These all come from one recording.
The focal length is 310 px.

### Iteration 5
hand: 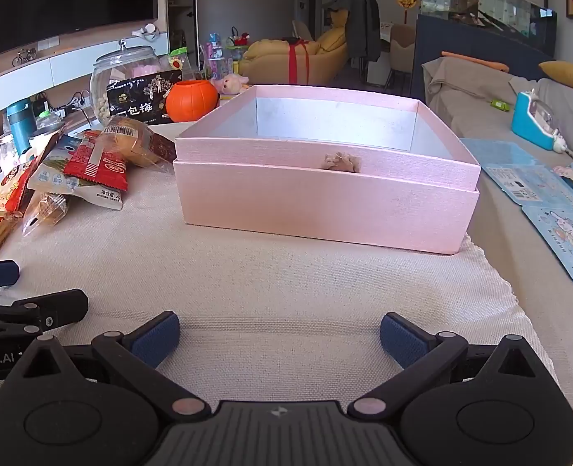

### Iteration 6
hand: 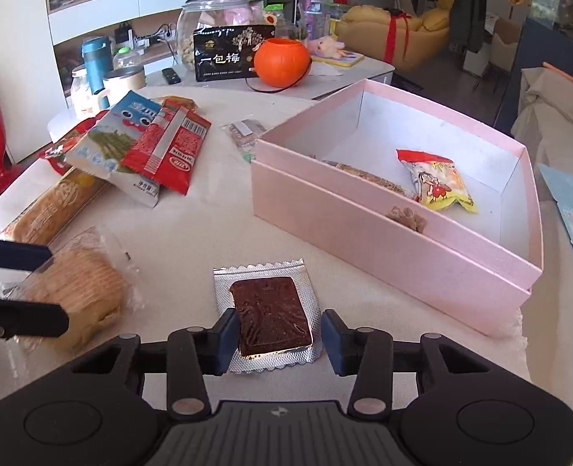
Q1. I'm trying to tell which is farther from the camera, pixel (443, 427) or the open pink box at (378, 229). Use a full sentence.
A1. From the camera's viewpoint, the farther of pixel (443, 427) and the open pink box at (378, 229) is the open pink box at (378, 229).

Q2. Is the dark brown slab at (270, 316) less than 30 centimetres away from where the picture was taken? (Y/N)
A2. Y

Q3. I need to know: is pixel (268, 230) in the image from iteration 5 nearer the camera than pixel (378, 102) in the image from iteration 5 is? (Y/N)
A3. Y

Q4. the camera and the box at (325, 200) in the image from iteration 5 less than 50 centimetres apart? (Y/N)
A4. Y

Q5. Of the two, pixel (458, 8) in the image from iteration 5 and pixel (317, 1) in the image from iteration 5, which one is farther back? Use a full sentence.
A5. Depth comparison of pixel (458, 8) in the image from iteration 5 and pixel (317, 1) in the image from iteration 5: the farther is pixel (317, 1) in the image from iteration 5.

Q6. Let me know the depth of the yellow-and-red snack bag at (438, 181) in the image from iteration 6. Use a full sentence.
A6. Relative to the camera, the yellow-and-red snack bag at (438, 181) in the image from iteration 6 sits at a depth of 25.9 centimetres.

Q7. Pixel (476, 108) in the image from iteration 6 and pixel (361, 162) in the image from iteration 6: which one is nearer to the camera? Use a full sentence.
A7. Between pixel (476, 108) in the image from iteration 6 and pixel (361, 162) in the image from iteration 6, the one closer to the camera is pixel (361, 162) in the image from iteration 6.

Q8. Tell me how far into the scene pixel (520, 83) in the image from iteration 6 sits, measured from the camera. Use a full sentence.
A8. Relative to the camera, pixel (520, 83) in the image from iteration 6 sits at a depth of 127.1 centimetres.

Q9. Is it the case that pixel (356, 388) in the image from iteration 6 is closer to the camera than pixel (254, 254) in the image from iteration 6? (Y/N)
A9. Y

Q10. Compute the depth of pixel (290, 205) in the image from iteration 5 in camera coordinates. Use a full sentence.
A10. The estimated depth of pixel (290, 205) in the image from iteration 5 from the camera is 20.1 centimetres.

